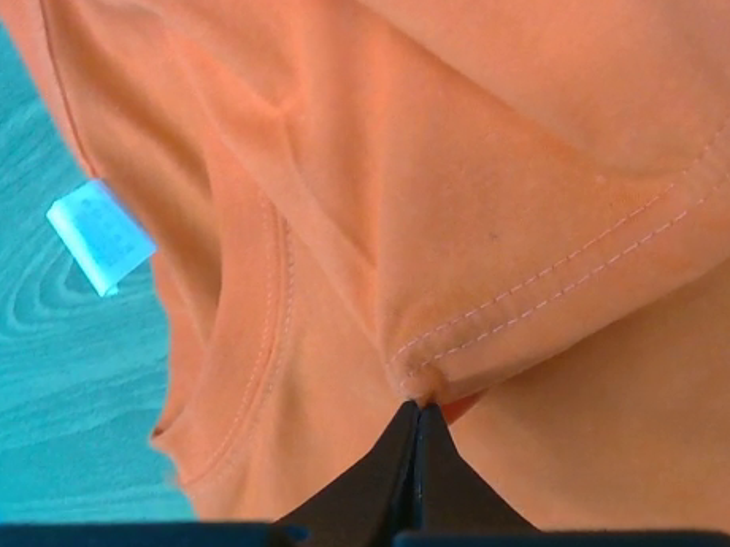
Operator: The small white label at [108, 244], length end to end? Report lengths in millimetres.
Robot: roughly 26 millimetres
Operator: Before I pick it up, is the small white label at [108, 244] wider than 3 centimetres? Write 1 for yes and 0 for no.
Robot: 0
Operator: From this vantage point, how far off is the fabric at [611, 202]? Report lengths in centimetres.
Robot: roughly 12.9 centimetres
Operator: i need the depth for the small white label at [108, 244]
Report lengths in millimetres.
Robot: roughly 173 millimetres
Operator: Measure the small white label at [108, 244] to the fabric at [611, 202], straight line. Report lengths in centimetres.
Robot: roughly 13.6 centimetres
